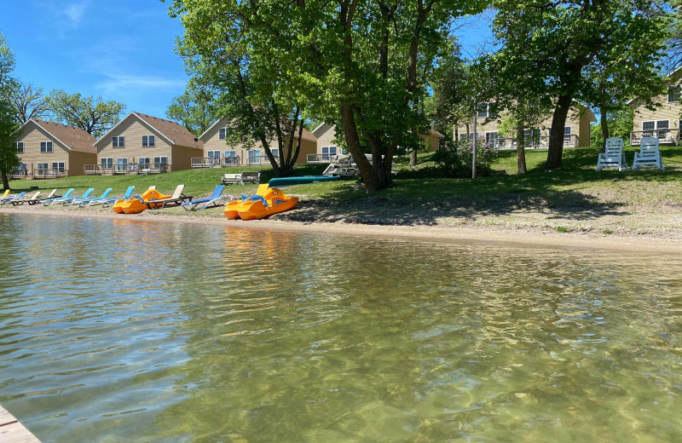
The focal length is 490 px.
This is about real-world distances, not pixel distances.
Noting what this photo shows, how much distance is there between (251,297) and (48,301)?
8.55ft

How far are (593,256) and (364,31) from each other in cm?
1740

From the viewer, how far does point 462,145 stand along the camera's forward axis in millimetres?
33062

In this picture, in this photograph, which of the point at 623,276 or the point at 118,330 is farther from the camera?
the point at 623,276

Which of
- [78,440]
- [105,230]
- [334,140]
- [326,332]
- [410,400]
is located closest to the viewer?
[78,440]

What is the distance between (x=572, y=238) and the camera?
14.5 meters

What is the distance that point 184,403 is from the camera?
343 cm

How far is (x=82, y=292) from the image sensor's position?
6.91 m

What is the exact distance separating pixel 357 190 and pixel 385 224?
7.81 m

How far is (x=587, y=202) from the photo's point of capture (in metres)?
18.5

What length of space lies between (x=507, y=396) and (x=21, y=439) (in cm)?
299

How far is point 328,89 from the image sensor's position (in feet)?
62.2

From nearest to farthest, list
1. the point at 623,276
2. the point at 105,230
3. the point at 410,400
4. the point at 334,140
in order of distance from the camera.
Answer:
the point at 410,400
the point at 623,276
the point at 105,230
the point at 334,140

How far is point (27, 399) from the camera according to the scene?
136 inches

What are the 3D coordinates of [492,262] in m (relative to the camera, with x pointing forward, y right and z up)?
(10.09, 3.10, -0.85)

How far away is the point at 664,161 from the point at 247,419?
32.3 m

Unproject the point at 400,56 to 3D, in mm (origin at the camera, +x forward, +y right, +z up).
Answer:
(30500, 3671, 10221)

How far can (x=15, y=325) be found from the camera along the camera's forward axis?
5.28 m

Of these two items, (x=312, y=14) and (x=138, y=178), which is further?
(x=138, y=178)

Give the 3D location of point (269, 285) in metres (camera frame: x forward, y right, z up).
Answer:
(7.53, -1.09, -0.98)

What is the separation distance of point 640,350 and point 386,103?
729 inches

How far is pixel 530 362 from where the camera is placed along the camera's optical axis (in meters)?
4.21

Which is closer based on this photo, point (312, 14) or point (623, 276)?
point (623, 276)
